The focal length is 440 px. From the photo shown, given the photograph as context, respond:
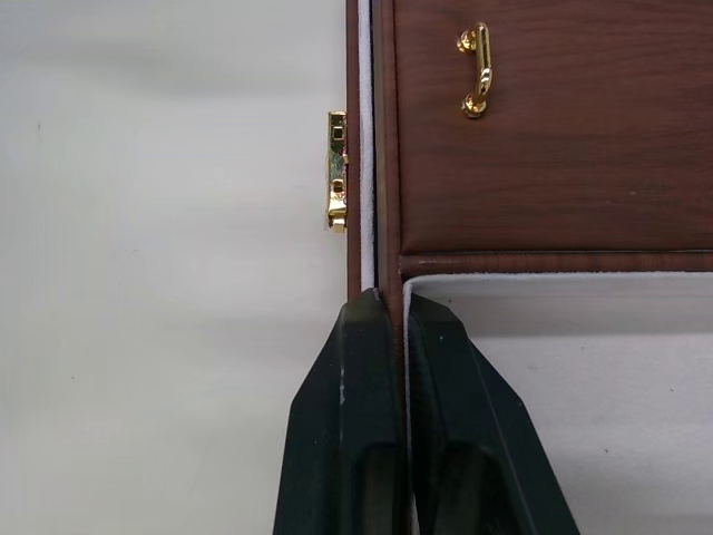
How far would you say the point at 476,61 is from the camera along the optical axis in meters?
0.096

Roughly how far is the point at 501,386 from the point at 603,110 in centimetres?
6.8

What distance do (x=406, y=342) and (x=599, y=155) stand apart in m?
0.058

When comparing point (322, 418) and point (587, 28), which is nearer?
point (322, 418)

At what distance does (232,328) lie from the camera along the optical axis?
158 millimetres

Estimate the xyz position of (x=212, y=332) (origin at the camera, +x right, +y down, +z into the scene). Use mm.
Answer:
(-52, 25, 157)

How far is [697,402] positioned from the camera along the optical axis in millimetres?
104

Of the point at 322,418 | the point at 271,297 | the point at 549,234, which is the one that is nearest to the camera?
the point at 322,418

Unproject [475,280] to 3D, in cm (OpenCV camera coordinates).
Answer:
(2.6, 0.3, 9.5)

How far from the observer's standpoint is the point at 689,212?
0.090m

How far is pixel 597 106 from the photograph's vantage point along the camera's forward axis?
0.095 m

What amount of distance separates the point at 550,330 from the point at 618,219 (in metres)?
0.031

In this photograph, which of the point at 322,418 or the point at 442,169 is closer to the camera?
the point at 322,418

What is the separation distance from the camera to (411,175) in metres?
0.090

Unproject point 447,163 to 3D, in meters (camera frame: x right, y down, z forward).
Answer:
(0.019, -0.021, 0.091)

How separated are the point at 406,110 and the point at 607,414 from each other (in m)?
0.085

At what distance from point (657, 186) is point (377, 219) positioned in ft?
0.195

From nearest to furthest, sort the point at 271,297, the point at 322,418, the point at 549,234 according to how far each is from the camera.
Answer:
1. the point at 322,418
2. the point at 549,234
3. the point at 271,297

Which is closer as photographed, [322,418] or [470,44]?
[322,418]

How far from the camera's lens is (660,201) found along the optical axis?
9.0 centimetres

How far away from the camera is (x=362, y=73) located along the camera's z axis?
0.104 m

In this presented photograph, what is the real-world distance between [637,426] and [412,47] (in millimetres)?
103

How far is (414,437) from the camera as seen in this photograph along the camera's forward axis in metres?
0.071
